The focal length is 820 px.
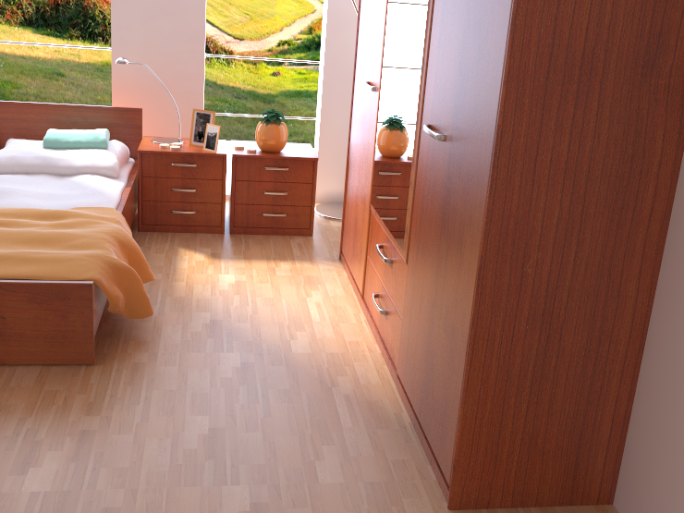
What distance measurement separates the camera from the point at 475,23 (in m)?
2.03

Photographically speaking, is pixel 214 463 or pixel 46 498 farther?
pixel 214 463

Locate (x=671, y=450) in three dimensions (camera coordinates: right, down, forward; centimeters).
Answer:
(79, 46, 196)

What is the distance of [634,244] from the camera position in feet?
6.51

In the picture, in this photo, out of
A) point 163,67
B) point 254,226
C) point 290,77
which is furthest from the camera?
point 290,77

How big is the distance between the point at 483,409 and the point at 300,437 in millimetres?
627

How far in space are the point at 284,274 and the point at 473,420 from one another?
183 centimetres

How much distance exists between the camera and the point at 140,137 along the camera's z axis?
4.51 metres

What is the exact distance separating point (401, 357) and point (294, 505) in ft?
2.43

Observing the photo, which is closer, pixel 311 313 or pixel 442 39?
pixel 442 39

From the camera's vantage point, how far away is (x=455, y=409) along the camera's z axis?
213 cm

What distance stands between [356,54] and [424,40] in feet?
4.10

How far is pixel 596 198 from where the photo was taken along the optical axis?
1.93 metres

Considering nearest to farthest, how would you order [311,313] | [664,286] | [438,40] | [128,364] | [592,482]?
1. [664,286]
2. [592,482]
3. [438,40]
4. [128,364]
5. [311,313]

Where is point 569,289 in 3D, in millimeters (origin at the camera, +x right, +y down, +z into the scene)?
(558, 81, 1998)

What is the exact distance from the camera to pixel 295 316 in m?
3.31

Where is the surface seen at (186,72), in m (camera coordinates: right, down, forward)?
(-0.89, -1.05, 4.67)

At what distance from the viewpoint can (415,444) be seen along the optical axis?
246 cm

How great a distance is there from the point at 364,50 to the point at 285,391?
62.0 inches

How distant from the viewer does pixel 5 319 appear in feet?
8.84

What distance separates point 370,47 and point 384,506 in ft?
6.41

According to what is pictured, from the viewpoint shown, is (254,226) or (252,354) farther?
(254,226)

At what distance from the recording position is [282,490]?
219 cm
